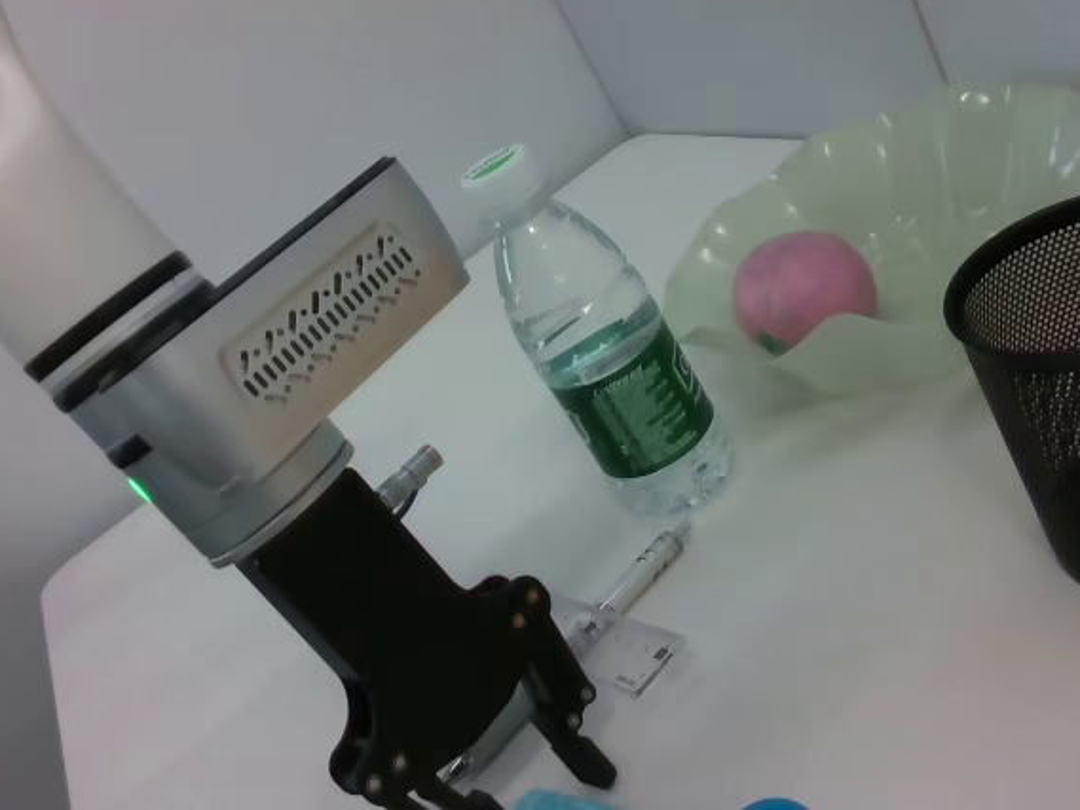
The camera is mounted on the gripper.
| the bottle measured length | 18.3 cm |
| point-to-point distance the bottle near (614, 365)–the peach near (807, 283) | 10.9 cm |
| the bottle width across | 5.9 cm |
